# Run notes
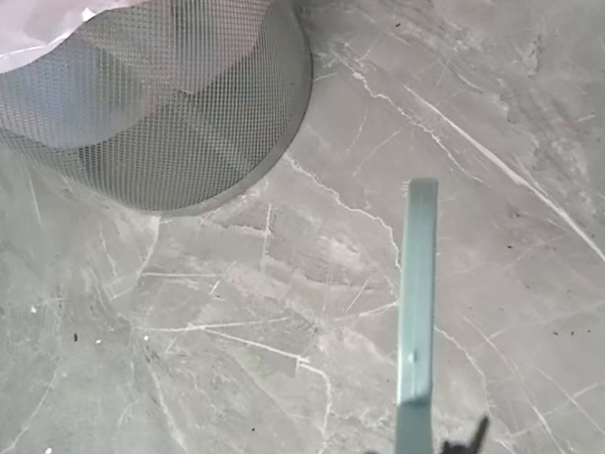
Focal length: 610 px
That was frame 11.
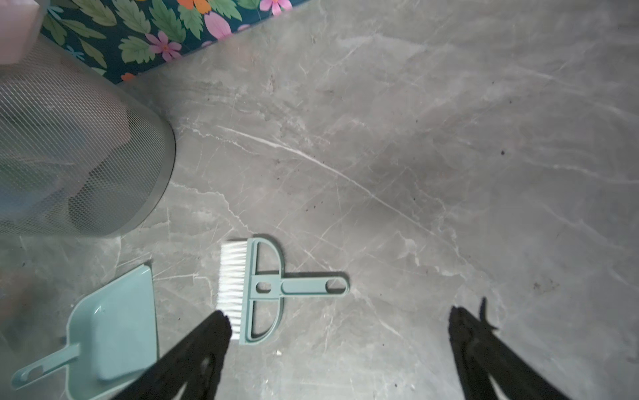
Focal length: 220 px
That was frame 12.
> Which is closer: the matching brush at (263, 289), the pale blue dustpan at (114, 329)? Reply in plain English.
The matching brush is closer to the camera.
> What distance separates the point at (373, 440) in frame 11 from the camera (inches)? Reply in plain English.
That's 16.0 inches.
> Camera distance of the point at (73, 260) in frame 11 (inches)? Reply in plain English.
21.2 inches from the camera.
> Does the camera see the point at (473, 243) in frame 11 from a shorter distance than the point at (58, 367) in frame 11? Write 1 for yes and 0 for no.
1
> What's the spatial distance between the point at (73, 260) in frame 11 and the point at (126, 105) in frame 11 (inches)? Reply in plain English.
About 7.1 inches apart.
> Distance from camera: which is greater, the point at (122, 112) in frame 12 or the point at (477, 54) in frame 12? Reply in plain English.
That's the point at (122, 112) in frame 12.
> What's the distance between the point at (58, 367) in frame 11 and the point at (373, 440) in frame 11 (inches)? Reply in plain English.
~9.9 inches
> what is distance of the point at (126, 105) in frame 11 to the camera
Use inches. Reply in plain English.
I'd estimate 15.8 inches.
